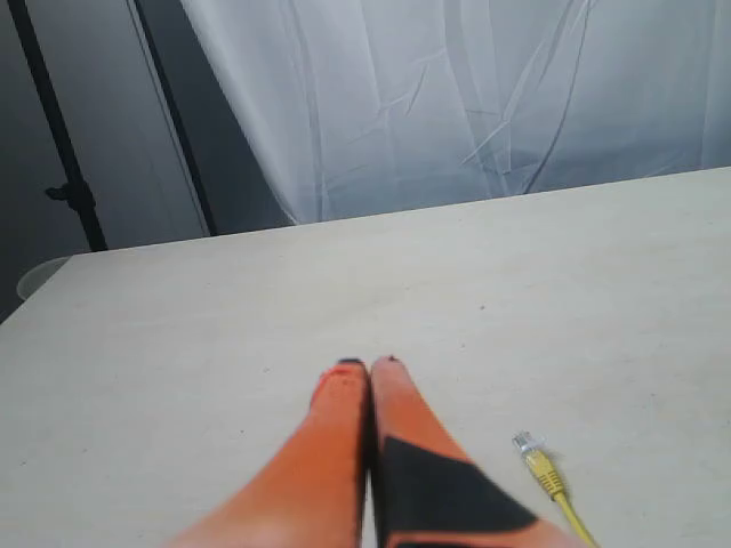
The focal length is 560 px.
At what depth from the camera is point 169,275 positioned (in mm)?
673

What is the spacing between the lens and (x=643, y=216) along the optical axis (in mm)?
607

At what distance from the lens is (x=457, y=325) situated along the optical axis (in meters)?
0.494

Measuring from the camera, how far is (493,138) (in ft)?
2.519

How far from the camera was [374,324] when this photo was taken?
0.516 metres

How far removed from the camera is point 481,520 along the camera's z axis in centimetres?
6.4

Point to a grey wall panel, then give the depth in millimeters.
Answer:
(125,137), 1055 millimeters

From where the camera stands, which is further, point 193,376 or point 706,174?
point 706,174

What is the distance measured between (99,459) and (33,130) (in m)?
0.774

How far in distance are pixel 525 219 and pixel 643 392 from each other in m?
0.286

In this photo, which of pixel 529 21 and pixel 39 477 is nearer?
pixel 39 477

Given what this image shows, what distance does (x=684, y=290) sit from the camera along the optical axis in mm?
485

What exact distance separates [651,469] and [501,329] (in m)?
0.162

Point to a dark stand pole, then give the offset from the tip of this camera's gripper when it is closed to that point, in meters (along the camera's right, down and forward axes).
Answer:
(61, 137), offset (-0.413, -0.183, 0.652)

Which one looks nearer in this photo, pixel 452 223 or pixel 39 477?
pixel 39 477

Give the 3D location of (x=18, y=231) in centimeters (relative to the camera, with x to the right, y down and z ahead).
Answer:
(-65.9, -3.4, 108.6)

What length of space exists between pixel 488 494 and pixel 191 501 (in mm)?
359

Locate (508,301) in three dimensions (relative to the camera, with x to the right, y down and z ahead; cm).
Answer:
(13.2, 4.8, 51.1)

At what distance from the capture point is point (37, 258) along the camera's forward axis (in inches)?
43.75
